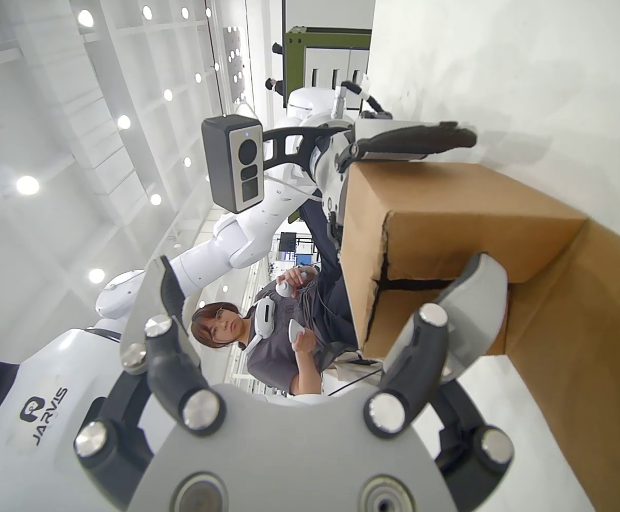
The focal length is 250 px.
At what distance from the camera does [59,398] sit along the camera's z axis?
304 millimetres

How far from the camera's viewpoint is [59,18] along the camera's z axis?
300.8 centimetres

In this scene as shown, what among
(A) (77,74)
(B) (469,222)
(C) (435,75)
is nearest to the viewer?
(B) (469,222)

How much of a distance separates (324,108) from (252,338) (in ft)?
3.135

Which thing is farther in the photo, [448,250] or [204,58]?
[204,58]

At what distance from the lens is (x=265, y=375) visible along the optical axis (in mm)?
930

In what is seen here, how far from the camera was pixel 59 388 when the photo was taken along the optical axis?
0.311 m

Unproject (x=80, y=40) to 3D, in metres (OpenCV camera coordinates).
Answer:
(-3.956, -3.689, 3.429)

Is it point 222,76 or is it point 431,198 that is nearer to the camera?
point 431,198

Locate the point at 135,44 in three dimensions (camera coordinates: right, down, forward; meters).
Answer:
(-3.495, -4.215, 4.192)

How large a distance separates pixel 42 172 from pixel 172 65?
12.394 feet

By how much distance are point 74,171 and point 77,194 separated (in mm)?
394

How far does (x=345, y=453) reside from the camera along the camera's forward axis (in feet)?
0.182

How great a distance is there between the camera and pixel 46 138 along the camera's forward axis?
3.329 m

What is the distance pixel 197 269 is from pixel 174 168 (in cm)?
655.6

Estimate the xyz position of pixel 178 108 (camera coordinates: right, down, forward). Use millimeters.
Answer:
(-3284, -3652, 5598)

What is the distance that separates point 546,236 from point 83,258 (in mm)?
5626

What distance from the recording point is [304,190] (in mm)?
362

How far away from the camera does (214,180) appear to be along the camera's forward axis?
7.00 inches

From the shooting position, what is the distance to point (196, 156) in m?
6.466

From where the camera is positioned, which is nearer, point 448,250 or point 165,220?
point 448,250

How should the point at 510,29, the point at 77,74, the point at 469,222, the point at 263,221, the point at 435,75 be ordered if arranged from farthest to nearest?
1. the point at 77,74
2. the point at 263,221
3. the point at 435,75
4. the point at 510,29
5. the point at 469,222

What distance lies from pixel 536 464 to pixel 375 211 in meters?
0.143
